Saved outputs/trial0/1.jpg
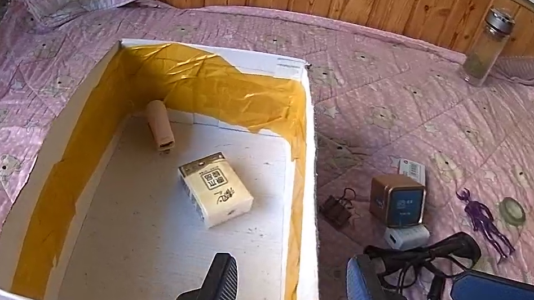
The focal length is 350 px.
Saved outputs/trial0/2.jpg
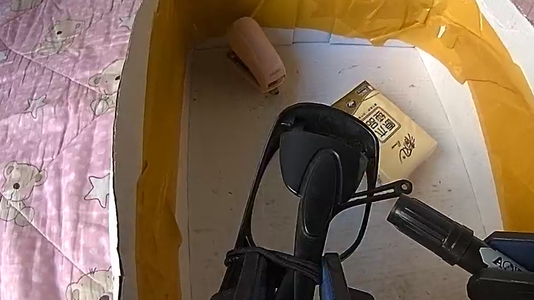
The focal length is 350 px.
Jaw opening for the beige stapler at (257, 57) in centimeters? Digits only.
2.9
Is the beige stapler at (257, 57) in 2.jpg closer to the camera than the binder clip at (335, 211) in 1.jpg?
Yes
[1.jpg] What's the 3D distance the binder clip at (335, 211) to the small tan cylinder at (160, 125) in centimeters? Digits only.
22.9
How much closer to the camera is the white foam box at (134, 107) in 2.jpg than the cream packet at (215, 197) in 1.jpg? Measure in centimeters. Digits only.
21.1
